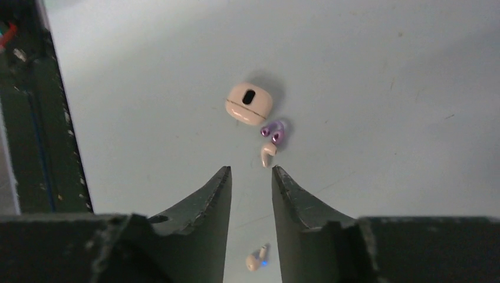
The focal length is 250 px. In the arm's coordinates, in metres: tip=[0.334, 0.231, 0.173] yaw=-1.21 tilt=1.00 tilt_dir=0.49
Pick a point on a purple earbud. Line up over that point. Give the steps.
Purple earbud: pixel (276, 125)
Going straight down, the gripper lands at: (277, 170)
Gap right in the picture ≈ 0.000 m
Gap up in the picture ≈ 0.053 m
Picture right, in the arm's axes = (cos(yaw), sin(yaw)) = (cos(-1.21), sin(-1.21)) = (0.353, -0.936)
Picture up, in the arm's axes = (-sin(yaw), cos(yaw)) = (0.936, 0.353)
Move = gap right · picture right + gap up · picture up = 0.000 · (0.353, -0.936) + 0.053 · (0.936, 0.353) = (0.050, 0.019) m
Goal = tip + move = (0.334, 0.231) + (0.050, 0.019) = (0.384, 0.250) m
Distance to move = √(0.050² + 0.019²) = 0.053 m
Lined up before moving (within 0.02 m)? 0.053 ≥ 0.02, so no
